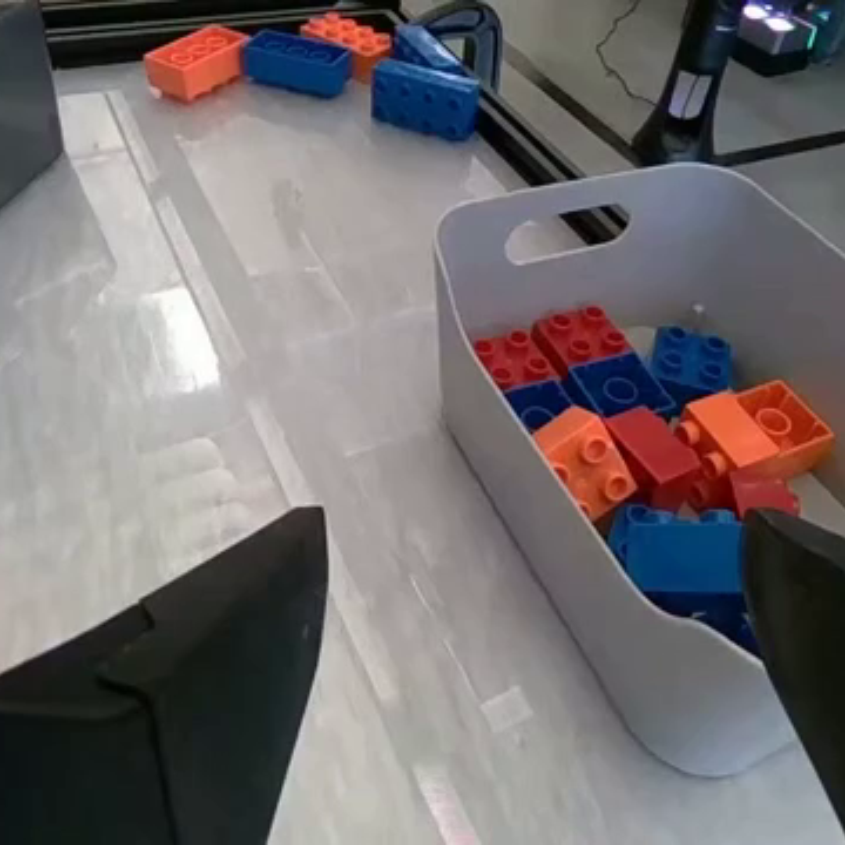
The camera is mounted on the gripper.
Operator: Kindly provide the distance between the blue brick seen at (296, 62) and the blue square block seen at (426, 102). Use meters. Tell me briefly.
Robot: Close to 0.09 m.
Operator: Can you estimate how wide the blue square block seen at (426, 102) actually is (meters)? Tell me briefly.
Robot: Around 0.03 m across.
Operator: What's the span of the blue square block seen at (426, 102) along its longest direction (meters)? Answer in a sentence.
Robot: It measures roughly 0.06 m.
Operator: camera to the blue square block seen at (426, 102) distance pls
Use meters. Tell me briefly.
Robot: Approximately 0.46 m.
